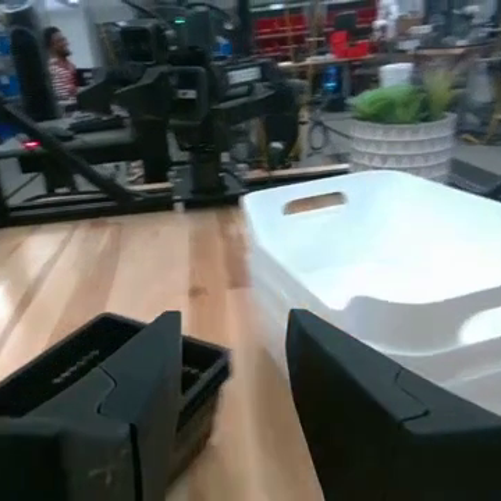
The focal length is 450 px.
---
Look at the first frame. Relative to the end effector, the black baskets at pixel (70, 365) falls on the left.
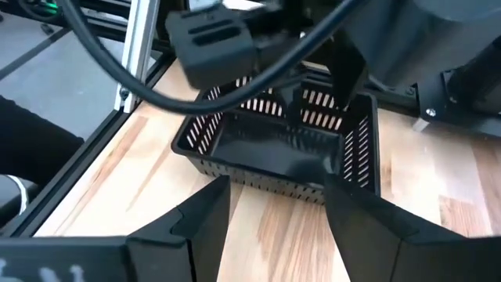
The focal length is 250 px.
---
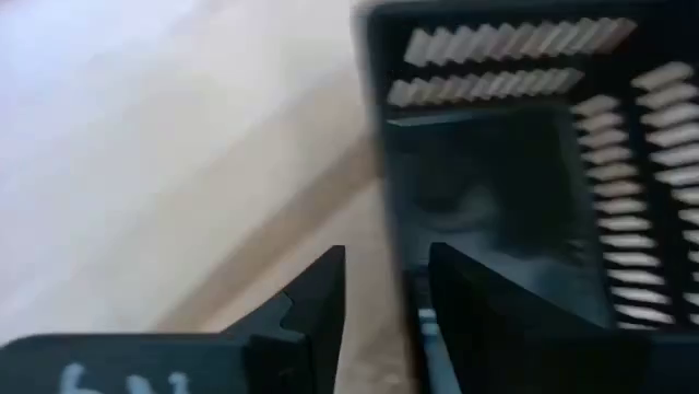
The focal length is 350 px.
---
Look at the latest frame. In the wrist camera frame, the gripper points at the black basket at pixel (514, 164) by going up.
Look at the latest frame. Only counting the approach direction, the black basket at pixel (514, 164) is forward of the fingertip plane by 5.9 cm.
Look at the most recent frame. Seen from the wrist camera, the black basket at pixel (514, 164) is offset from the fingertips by 6.3 cm right.
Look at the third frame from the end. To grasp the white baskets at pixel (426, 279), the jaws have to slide right.
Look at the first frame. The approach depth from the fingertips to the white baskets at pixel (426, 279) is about 24.4 cm.
